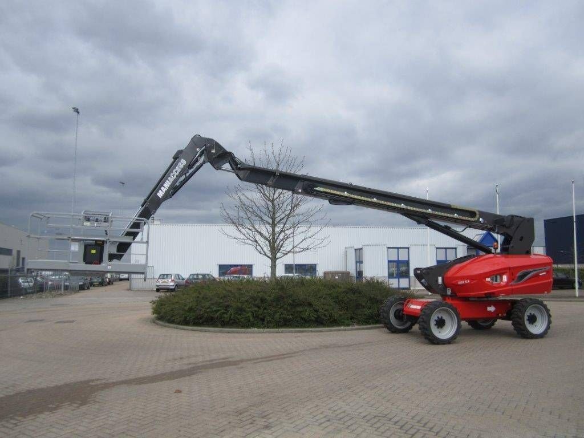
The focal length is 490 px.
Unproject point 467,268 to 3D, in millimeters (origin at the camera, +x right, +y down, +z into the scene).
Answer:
(4350, 1220, 12211)

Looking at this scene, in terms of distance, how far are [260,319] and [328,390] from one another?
692 cm

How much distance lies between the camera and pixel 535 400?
6.57 metres

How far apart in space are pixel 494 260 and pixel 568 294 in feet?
79.2

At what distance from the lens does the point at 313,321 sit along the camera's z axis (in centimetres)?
1413

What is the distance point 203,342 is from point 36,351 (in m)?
3.71

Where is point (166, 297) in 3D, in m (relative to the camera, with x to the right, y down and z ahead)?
(-4.14, 2.60, 16.27)

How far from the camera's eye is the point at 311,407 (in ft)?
20.8

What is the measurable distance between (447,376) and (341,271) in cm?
3176

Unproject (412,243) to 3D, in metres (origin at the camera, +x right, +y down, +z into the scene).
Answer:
(12.75, 2.63, 52.44)

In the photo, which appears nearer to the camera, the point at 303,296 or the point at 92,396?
the point at 92,396

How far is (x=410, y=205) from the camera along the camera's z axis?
42.1ft

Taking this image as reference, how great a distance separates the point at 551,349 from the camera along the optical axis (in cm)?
1072

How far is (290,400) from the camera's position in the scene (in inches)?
264

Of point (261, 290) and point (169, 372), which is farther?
point (261, 290)

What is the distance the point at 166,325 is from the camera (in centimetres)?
1504

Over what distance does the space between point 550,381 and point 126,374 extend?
273 inches

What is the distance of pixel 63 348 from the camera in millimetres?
11414

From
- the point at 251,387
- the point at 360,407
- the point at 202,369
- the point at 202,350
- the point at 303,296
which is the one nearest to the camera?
the point at 360,407

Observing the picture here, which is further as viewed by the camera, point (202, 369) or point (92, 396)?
point (202, 369)

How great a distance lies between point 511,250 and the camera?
1305cm

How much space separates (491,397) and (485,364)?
2442mm

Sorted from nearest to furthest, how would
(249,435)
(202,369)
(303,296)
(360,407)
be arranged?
(249,435)
(360,407)
(202,369)
(303,296)
